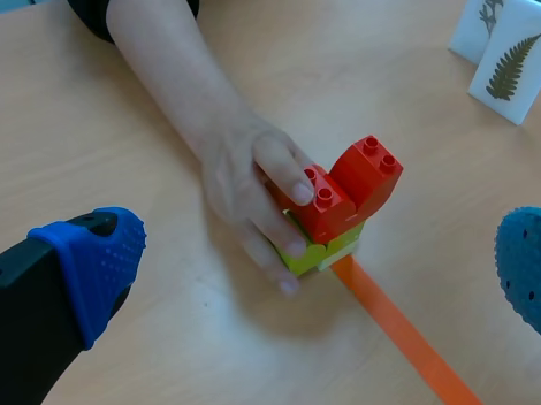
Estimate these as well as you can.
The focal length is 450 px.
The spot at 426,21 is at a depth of 550 millimetres.
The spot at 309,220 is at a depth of 278 millimetres.
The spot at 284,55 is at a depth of 495 millimetres.
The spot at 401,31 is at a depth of 533 millimetres.
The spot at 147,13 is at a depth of 397 millimetres.
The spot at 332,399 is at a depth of 282 millimetres.
